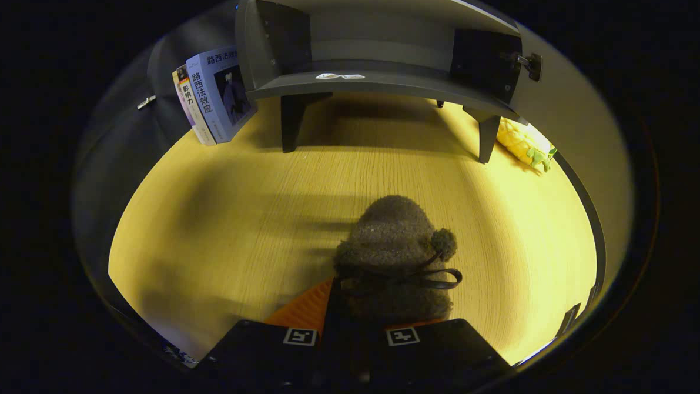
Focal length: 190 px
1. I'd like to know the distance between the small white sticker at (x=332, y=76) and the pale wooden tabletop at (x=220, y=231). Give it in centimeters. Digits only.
25.2
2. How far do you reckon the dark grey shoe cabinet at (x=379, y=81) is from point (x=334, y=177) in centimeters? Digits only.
14.2
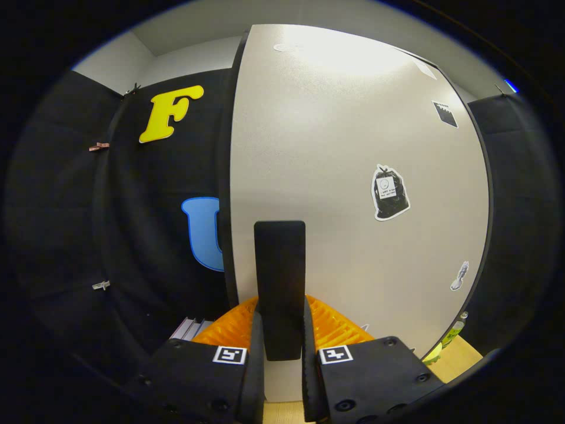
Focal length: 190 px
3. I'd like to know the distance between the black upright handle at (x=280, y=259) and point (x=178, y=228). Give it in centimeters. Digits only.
56.9
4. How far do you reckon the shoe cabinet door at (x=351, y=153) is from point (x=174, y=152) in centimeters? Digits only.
63.6
